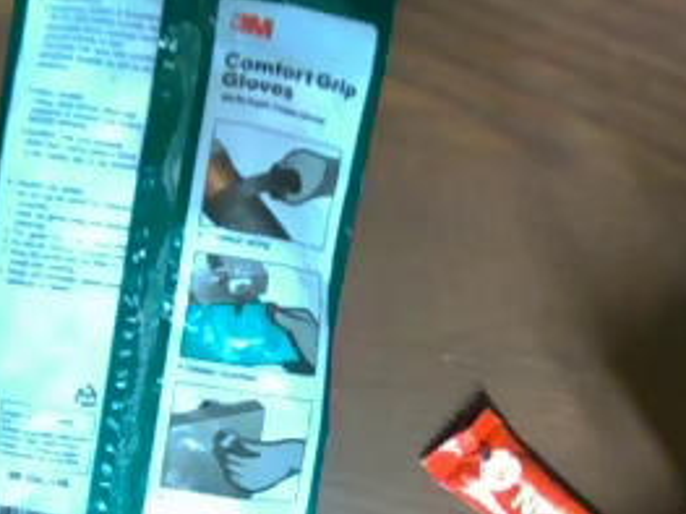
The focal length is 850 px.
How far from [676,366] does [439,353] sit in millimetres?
96

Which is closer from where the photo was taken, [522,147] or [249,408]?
[249,408]

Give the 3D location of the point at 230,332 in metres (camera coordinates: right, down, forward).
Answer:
(-0.041, 0.027, 0.302)

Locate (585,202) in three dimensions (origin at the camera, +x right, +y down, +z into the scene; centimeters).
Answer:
(9.3, -2.1, 34.5)

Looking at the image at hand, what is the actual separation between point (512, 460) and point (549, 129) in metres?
0.13

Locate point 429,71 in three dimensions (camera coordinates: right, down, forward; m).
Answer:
(0.031, -0.070, 0.336)

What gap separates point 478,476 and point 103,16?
0.22 meters

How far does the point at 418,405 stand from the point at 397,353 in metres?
0.02

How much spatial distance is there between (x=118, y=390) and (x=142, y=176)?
0.253ft

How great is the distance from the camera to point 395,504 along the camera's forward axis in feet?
1.07

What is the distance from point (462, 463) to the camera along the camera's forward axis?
1.079ft

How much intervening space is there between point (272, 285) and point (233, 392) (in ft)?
0.14

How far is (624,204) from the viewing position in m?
0.35

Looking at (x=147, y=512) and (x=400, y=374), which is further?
(x=400, y=374)

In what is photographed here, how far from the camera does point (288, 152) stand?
1.025ft

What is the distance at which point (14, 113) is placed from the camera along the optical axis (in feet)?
0.98

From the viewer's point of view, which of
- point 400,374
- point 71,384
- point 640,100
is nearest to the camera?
point 71,384

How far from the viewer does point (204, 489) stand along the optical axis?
0.30 metres

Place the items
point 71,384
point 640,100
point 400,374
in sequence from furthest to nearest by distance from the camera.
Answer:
point 640,100
point 400,374
point 71,384

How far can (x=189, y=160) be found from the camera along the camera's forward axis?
303mm

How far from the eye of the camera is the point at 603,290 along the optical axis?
0.34m

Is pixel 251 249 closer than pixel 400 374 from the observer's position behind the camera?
Yes

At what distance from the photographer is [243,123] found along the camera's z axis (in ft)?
1.01
